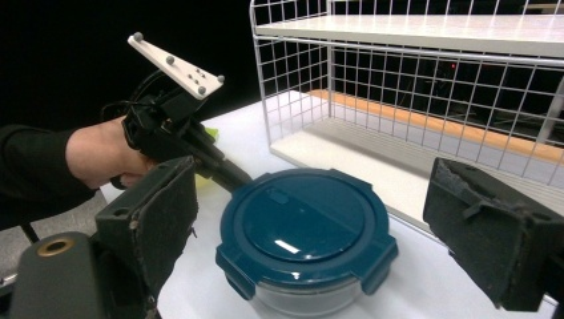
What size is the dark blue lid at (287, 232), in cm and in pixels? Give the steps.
Real span ≈ 13.7 cm
Edges: (221, 236), (387, 228)
Apparent span = sqrt((387 - 221)^2 + (236 - 228)^2) = 166 px
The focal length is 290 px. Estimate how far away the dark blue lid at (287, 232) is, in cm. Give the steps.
Distance = focal length * real span / apparent span = 290 * 13.7 / 166 = 23.9 cm
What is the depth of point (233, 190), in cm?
31.1
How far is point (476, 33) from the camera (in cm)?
23.1
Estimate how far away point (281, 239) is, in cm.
23.3
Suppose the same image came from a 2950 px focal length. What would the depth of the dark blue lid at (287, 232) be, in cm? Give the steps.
Distance = focal length * real span / apparent span = 2950 * 13.7 / 166 = 243.5 cm
